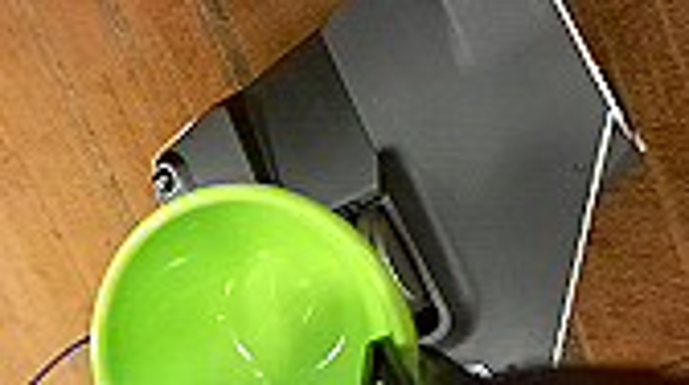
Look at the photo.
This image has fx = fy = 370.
Between pixel column 613, row 264 and pixel column 547, row 153, the one more in the foreground is pixel column 547, row 153.
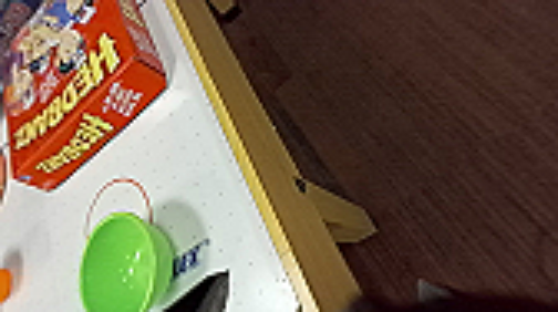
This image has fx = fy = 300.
Between pixel column 58, row 247 and pixel column 247, row 234, the one more in the foreground is pixel column 247, row 234.
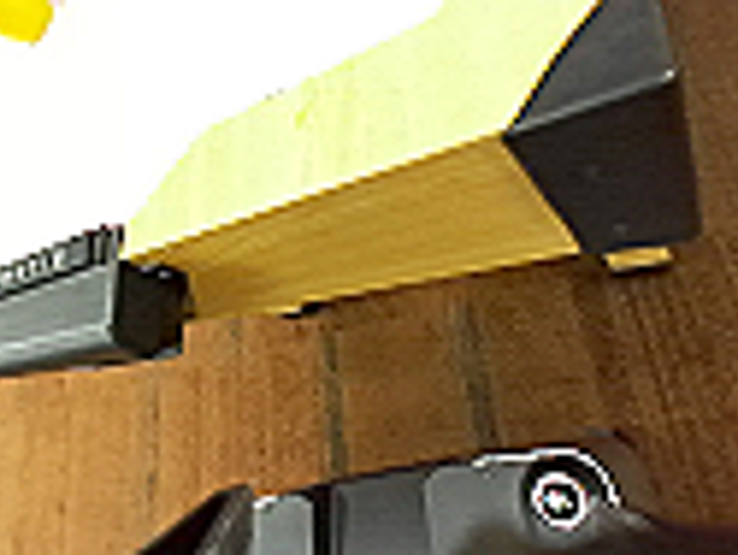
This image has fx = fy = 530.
Between pixel column 363, row 73 and pixel column 221, row 481, the one more in the foreground is pixel column 363, row 73.
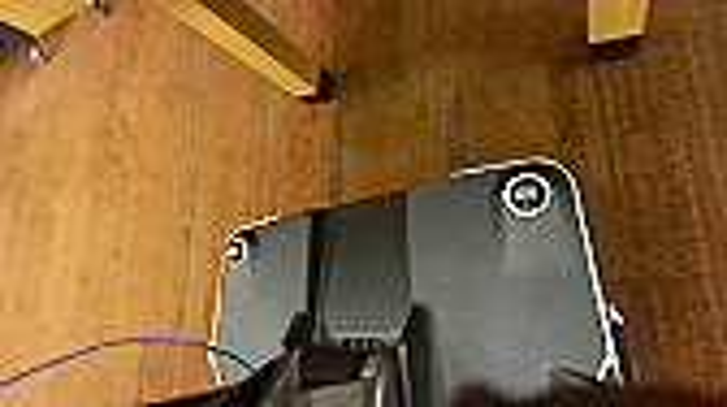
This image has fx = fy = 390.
Between pixel column 253, row 175 and pixel column 153, row 127, the one more in the foreground is pixel column 253, row 175.
